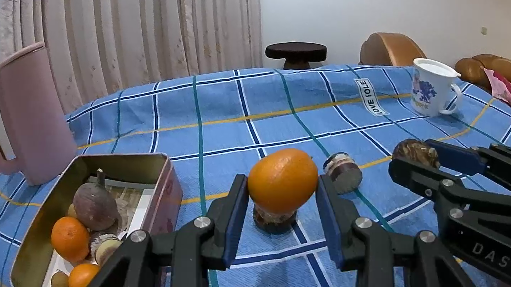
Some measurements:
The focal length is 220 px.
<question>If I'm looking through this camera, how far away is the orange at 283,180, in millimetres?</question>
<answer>~106 mm</answer>
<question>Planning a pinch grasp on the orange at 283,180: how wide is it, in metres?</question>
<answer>~0.038 m</answer>
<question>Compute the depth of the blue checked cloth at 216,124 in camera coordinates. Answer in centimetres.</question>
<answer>~34.3 cm</answer>
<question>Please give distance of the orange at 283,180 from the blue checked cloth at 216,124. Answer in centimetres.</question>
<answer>~26.0 cm</answer>
